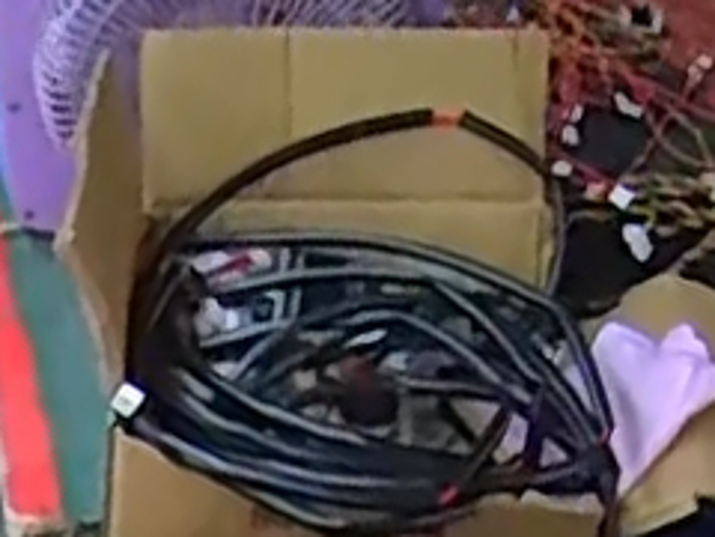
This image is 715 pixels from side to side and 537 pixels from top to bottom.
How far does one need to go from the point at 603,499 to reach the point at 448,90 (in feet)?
0.982

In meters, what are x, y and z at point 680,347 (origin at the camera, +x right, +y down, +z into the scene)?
(0.191, 0.047, 1.001)

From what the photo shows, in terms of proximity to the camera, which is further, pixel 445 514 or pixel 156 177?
pixel 156 177

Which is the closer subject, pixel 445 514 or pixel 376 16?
pixel 445 514

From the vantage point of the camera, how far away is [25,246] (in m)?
1.227

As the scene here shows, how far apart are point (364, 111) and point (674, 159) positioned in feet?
1.057

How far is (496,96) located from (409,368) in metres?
0.213

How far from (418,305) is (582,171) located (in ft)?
1.002

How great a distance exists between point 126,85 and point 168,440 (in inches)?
11.02

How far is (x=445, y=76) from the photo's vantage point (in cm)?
109.9

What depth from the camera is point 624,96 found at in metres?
1.385

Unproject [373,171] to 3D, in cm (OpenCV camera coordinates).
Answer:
(1.1, -6.4, 111.8)

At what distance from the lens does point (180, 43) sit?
1084 millimetres

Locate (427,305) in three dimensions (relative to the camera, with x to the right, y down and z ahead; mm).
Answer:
(42, 22, 1011)

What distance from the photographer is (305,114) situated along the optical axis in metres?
1.109

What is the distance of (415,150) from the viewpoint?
1.115m

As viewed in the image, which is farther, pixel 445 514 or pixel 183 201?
pixel 183 201

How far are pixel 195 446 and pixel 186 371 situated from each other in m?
0.074

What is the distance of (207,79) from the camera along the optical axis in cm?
109.6

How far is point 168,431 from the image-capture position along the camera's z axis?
0.899 meters

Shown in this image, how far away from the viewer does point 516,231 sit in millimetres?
1134
